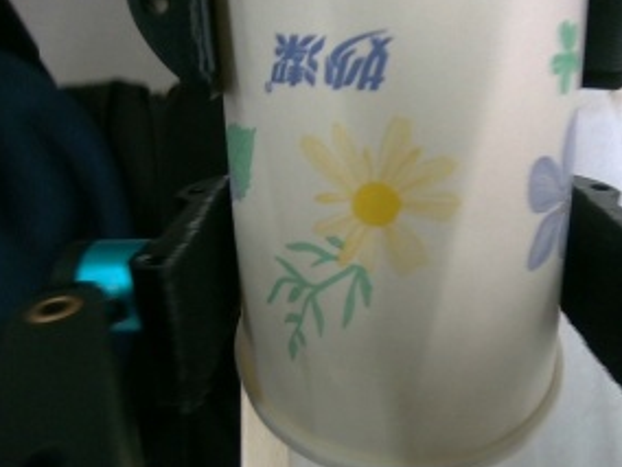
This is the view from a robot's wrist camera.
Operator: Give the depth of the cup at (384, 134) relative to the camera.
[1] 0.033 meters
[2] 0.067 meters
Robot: 2
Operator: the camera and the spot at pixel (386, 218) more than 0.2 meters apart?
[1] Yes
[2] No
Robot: 2
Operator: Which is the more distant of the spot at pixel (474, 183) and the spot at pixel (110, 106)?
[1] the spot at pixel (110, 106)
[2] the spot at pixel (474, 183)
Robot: 1
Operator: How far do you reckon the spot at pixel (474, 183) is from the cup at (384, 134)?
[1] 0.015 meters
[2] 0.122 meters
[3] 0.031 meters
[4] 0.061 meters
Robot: 1
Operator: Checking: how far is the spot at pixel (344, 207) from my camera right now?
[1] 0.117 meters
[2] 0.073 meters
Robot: 2
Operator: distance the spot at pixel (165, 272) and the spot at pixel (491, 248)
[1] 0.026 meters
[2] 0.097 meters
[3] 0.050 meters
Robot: 3
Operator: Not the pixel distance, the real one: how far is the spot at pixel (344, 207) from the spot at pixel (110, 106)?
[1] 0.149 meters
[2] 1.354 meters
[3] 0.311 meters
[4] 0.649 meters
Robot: 3
